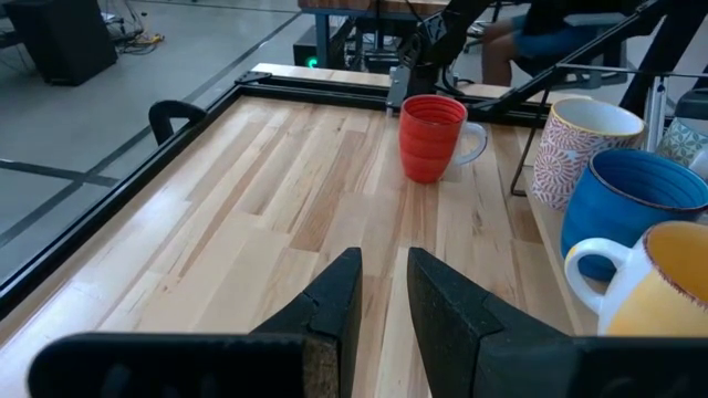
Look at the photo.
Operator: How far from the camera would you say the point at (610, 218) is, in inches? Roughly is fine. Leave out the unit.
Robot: 12
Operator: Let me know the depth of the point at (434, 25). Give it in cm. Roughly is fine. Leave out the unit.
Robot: 58
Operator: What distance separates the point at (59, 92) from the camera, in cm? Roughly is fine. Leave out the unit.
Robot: 273
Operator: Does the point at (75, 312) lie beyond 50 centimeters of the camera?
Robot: no
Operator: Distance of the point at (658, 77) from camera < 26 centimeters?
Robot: no
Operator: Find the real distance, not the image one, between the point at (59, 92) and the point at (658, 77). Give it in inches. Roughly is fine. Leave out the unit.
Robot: 141
